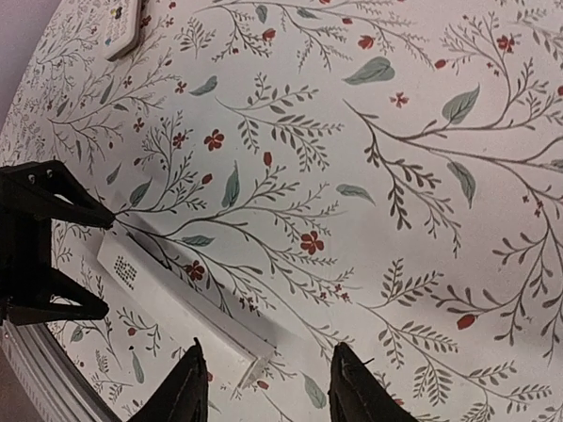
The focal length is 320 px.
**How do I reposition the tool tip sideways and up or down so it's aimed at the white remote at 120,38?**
left by 15 cm / up by 11 cm

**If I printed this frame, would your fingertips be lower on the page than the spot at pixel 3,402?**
no

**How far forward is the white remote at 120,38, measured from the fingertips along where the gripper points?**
27 cm

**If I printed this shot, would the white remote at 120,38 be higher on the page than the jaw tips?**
yes

